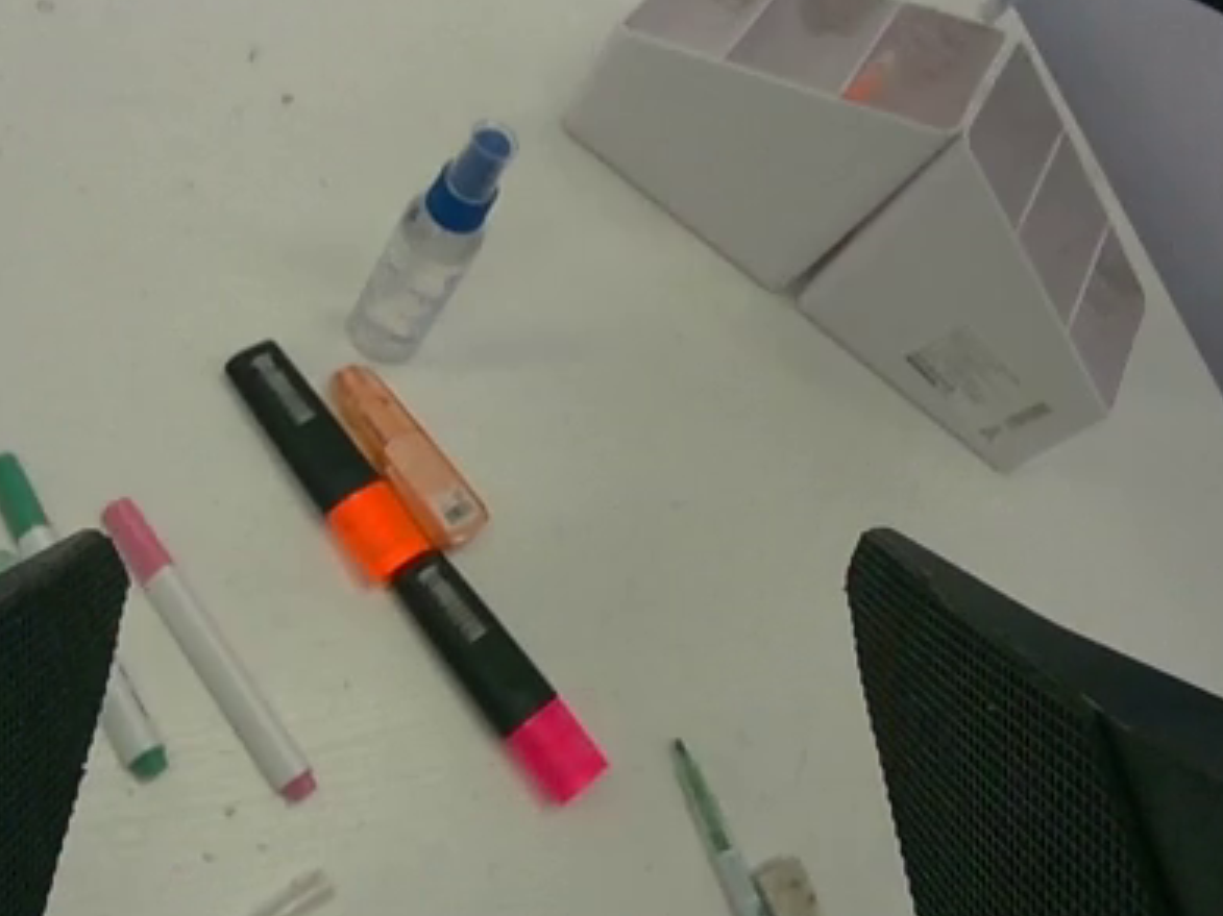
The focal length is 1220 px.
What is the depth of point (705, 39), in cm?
55.5
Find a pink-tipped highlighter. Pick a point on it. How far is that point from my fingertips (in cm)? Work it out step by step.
Where the fingertips would meet: at (471, 623), depth ≈ 14.8 cm
Pink-tipped highlighter: at (167, 592), depth ≈ 42.4 cm
Forward = object depth - fingertip depth = 42.4 - 14.8 = 27.6 cm
Right of the fingertips ≈ -12.1 cm
Down from the fingertips ≈ 3.5 cm
Distance = √(forward² + right² + down²) = √(27.6² + (-12.1)² + 3.5²) = 30.3 cm
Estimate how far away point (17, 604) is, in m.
0.12
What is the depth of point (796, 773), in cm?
49.7
